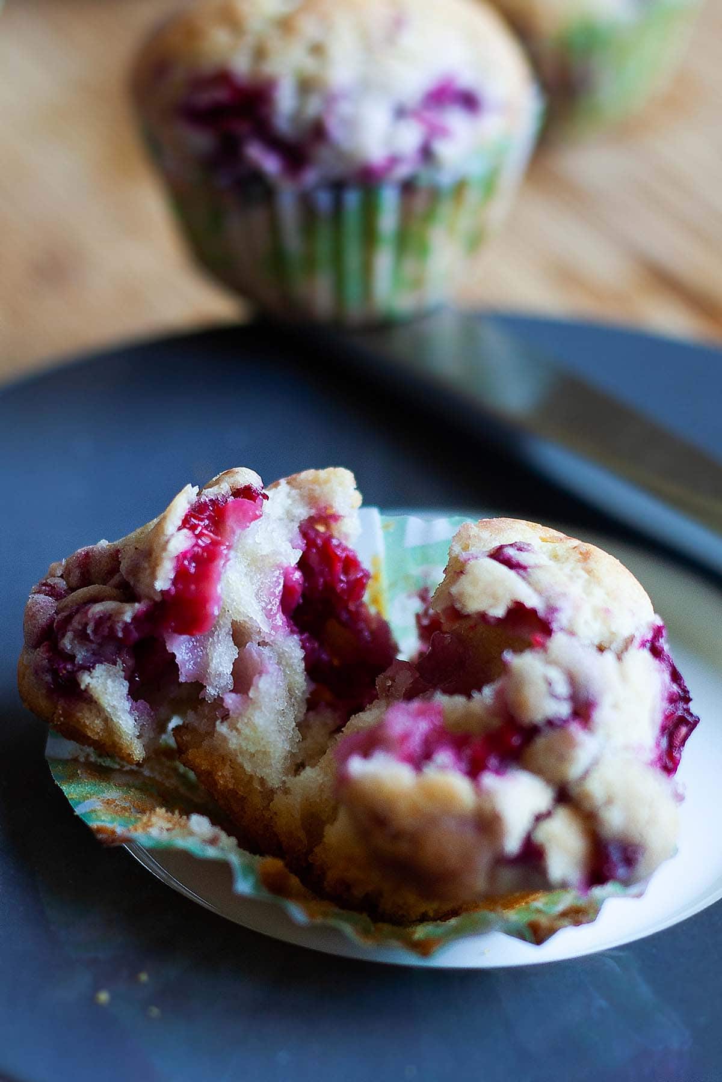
the paper muffin liner at x=259, y=876 observed depth	24.4 centimetres
closer to camera (the striped cupcake liner at x=351, y=239 vs the muffin at x=361, y=719)	the muffin
the muffin at x=361, y=719 maximum length	9.1 centimetres
longest side of the paper muffin liner at x=259, y=876	8.1 centimetres
